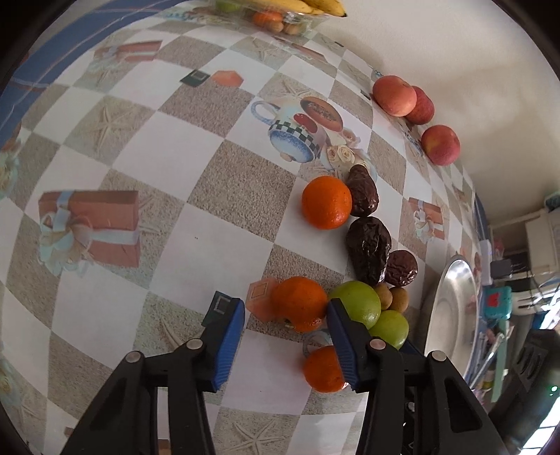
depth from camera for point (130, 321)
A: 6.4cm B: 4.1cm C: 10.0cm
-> C
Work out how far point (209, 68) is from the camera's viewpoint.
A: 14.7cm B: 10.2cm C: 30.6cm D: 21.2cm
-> A
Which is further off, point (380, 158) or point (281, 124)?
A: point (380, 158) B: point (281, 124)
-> A
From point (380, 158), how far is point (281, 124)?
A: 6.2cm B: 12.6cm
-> B
